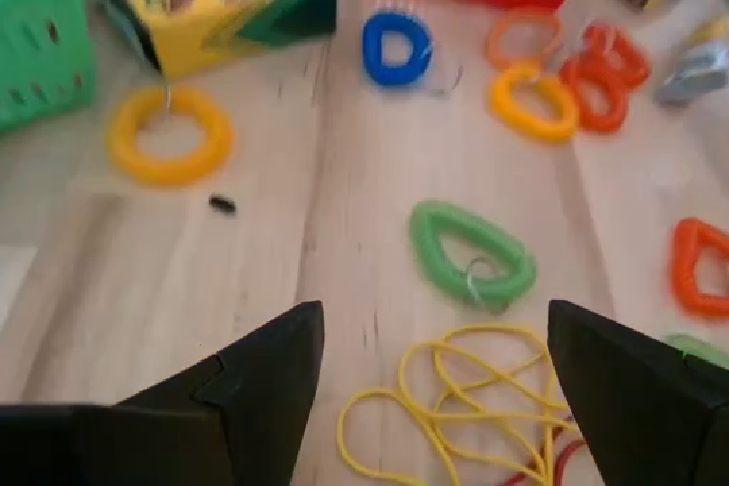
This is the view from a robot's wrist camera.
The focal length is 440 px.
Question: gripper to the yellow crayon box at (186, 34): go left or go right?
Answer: left

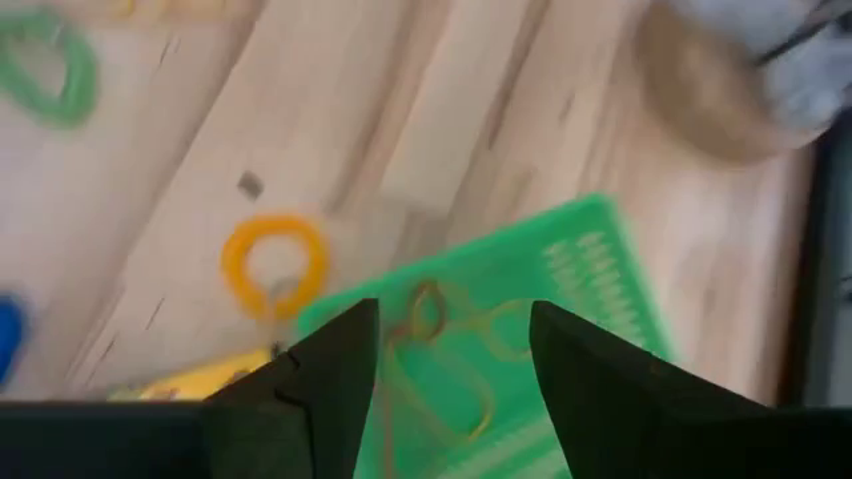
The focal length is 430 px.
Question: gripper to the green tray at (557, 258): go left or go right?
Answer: right

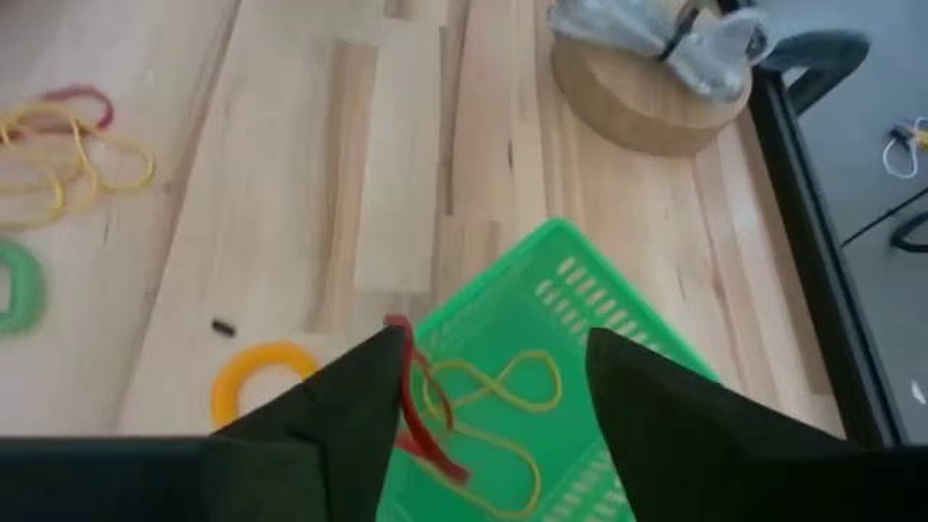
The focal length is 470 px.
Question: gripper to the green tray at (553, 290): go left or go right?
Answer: right

